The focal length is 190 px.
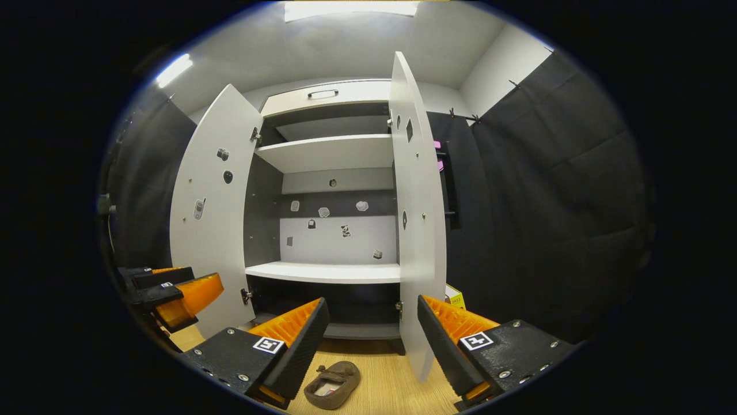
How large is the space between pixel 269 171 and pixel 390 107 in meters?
0.547

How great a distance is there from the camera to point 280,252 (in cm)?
77.6

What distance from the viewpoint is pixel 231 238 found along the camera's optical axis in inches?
16.67

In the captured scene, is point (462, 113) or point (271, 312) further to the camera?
point (462, 113)

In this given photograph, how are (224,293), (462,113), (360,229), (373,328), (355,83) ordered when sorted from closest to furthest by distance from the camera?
1. (224,293)
2. (373,328)
3. (355,83)
4. (360,229)
5. (462,113)

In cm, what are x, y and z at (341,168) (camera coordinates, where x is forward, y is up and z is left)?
(81.8, 22.8, 13.1)

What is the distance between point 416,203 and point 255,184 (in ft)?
1.906

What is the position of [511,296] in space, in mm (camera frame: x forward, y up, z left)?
(612, -478, -706)

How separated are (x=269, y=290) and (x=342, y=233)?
0.424 m

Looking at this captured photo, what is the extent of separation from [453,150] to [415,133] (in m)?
0.864

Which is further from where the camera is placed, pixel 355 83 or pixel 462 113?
pixel 462 113

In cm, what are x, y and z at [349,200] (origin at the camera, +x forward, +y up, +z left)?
(81.4, 5.5, 8.9)

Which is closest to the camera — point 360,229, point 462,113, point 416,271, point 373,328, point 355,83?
point 416,271

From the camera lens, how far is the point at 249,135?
46.9 cm

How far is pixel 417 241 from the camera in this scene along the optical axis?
0.280 metres

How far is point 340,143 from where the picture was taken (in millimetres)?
562

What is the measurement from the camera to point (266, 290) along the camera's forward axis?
22.27 inches

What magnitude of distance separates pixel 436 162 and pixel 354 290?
2.160ft

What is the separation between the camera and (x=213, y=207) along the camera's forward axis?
1.138 ft

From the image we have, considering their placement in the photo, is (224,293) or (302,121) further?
(302,121)

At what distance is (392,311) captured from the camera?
0.567m

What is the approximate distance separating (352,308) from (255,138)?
79.3 centimetres

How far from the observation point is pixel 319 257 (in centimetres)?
77.5
